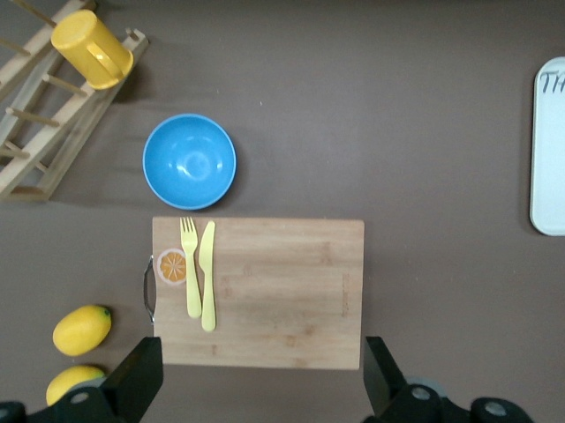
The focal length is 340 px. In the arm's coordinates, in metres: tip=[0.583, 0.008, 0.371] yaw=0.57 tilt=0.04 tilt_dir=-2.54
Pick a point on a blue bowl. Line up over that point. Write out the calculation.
Blue bowl: pixel (189, 153)
Spot straight below the gripper: (289, 234)
Gap right in the picture ≈ -0.150 m
Gap up in the picture ≈ 0.127 m
Picture right, in the arm's axes = (cos(yaw), sin(yaw)) = (cos(0.57), sin(0.57)) = (0.842, 0.540)
Picture up, in the arm's axes = (-sin(yaw), cos(yaw)) = (-0.540, 0.842)
Move = gap right × picture right + gap up × picture up = -0.150 × (0.842, 0.540) + 0.127 × (-0.540, 0.842) = (-0.195, 0.026) m
Goal = tip + move = (0.583, 0.008) + (-0.195, 0.026) = (0.388, 0.034) m
Length of the move = √((-0.195)² + 0.026²) = 0.197 m
Already lined up (within 0.02 m)? 0.197 ≥ 0.02, so no
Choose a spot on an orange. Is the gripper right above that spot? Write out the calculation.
Orange: pixel (171, 263)
Spot straight below the gripper: (289, 234)
Gap right in the picture ≈ -0.183 m
Gap up in the picture ≈ -0.043 m
Picture right, in the arm's axes = (cos(yaw), sin(yaw)) = (cos(0.57), sin(0.57)) = (0.842, 0.540)
Picture up, in the arm's axes = (-sin(yaw), cos(yaw)) = (-0.540, 0.842)
Move = gap right × picture right + gap up × picture up = -0.183 × (0.842, 0.540) + (-0.043) × (-0.540, 0.842) = (-0.131, -0.135) m
Goal = tip + move = (0.583, 0.008) + (-0.131, -0.135) = (0.452, -0.127) m
Length of the move = √((-0.131)² + (-0.135)²) = 0.188 m
Lined up (within 0.02 m)? 0.188 ≥ 0.02, so no
